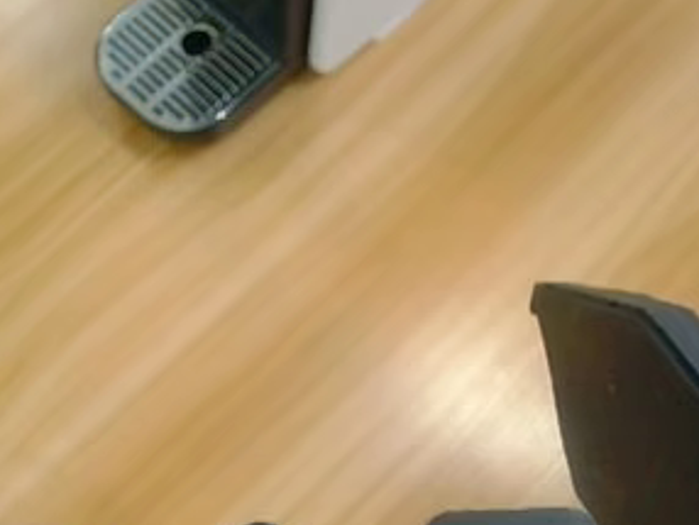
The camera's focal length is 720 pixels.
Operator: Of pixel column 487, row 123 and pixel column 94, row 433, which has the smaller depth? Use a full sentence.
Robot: Comparing pixel column 487, row 123 with pixel column 94, row 433, the nearer to the camera is pixel column 94, row 433.
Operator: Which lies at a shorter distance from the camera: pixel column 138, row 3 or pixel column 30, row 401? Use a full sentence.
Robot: Weighing pixel column 138, row 3 against pixel column 30, row 401 for camera distance, the nearer is pixel column 30, row 401.
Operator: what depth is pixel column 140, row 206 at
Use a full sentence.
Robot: From where the picture was taken, pixel column 140, row 206 is about 38.6 cm away.
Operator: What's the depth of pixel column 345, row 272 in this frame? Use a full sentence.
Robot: Judging by eye, pixel column 345, row 272 is 38.4 cm from the camera.
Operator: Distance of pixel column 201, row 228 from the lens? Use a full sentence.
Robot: Looking through the camera, pixel column 201, row 228 is about 38.5 cm away.
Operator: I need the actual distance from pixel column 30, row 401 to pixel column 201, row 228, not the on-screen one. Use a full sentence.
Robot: A straight line from pixel column 30, row 401 to pixel column 201, row 228 would be 12.5 cm long.
